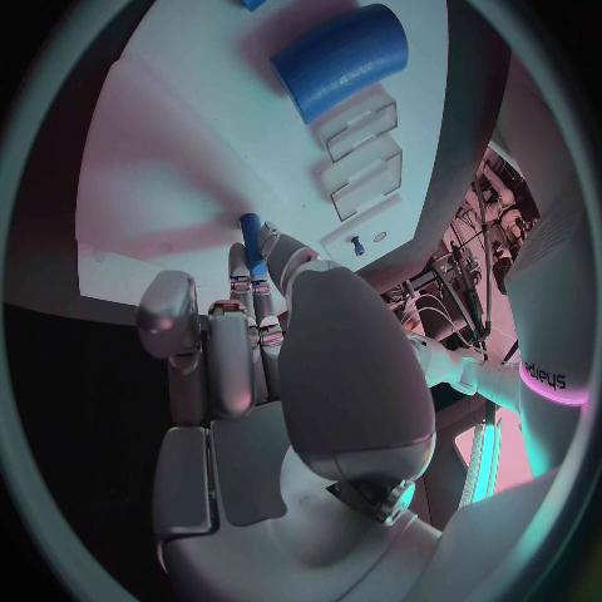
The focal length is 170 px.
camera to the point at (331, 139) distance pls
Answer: The camera is separated from the point at (331, 139) by 3.6 inches.
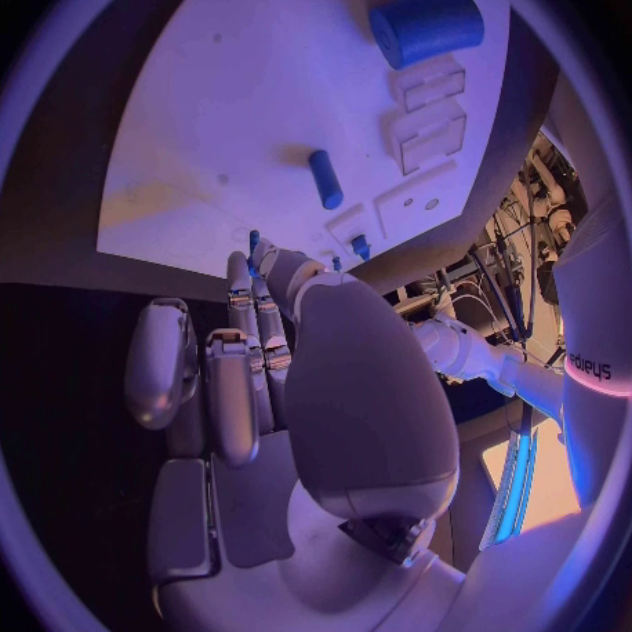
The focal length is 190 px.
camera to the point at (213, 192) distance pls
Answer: The camera is separated from the point at (213, 192) by 5.0 inches.
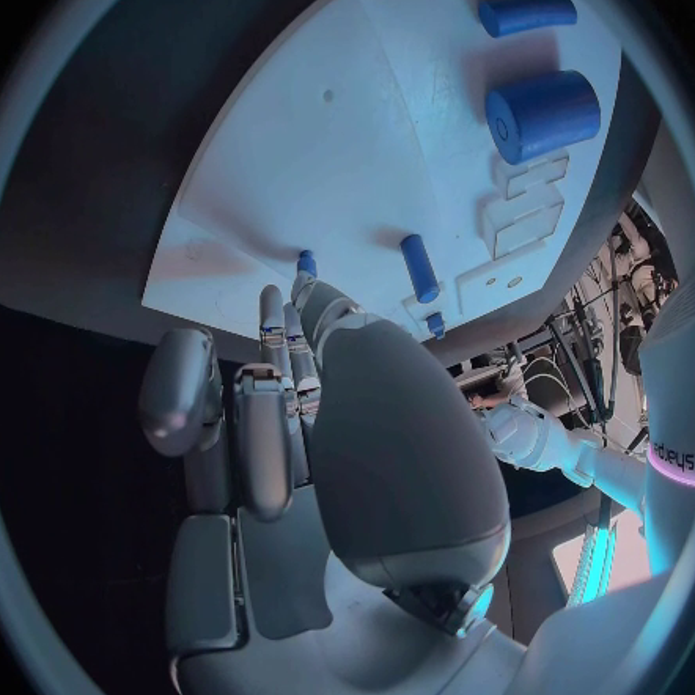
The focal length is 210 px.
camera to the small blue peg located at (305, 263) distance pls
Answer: The camera is separated from the small blue peg located at (305, 263) by 5.1 inches.
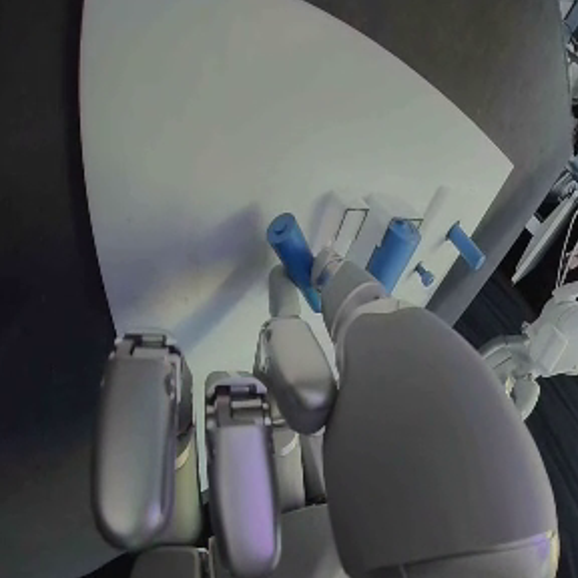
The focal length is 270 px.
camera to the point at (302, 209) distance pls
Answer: The camera is separated from the point at (302, 209) by 5.6 inches.
